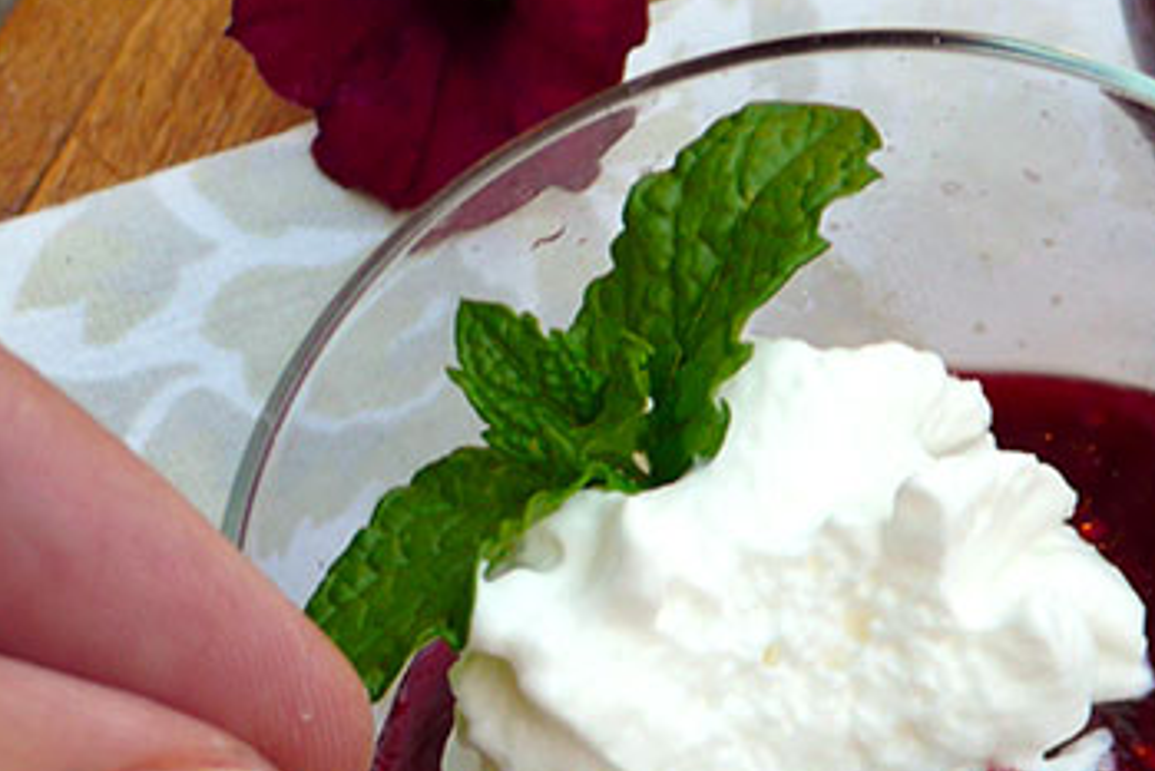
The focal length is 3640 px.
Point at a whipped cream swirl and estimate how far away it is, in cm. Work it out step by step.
Location: (789, 630)
Edge pixels: (445, 756), (1073, 531)
Span in pixels = sqrt((1073 - 445)**2 + (756 - 531)**2) = 667 px
Real span ~ 4.3 cm
Depth = focal length * real span / span in pixels = 3640 * 4.3 / 667 = 23.5 cm
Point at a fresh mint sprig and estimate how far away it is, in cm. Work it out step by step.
Location: (600, 372)
Edge pixels: (342, 650), (845, 114)
Span in pixels = sqrt((845 - 342)**2 + (650 - 114)**2) = 735 px
Real span ~ 4.9 cm
Depth = focal length * real span / span in pixels = 3640 * 4.9 / 735 = 24.3 cm
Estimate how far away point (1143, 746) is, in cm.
24.3
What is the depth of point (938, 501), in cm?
23.2
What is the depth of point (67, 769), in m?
0.192
